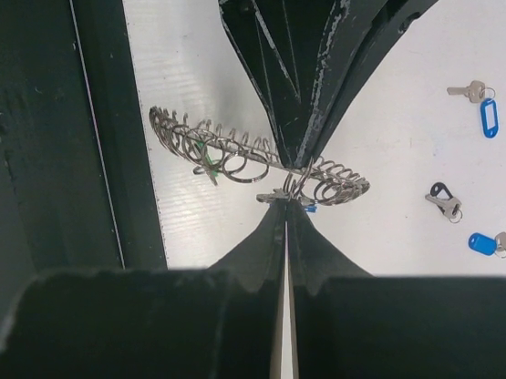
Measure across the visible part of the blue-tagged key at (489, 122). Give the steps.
True span ≈ 4.6 cm
Opposite edges: (487, 99), (491, 137)
Span in pixels = √((491 - 487)² + (137 - 99)²) = 38 px
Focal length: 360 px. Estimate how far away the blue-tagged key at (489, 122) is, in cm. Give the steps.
Distance = focal length · true span / span in pixels = 360 · 4.6 / 38 = 43.6 cm
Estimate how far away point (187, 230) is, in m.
0.324
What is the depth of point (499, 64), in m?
0.412
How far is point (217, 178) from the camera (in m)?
0.324
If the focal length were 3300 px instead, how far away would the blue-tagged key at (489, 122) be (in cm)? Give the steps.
Distance = focal length · true span / span in pixels = 3300 · 4.6 / 38 = 399.5 cm
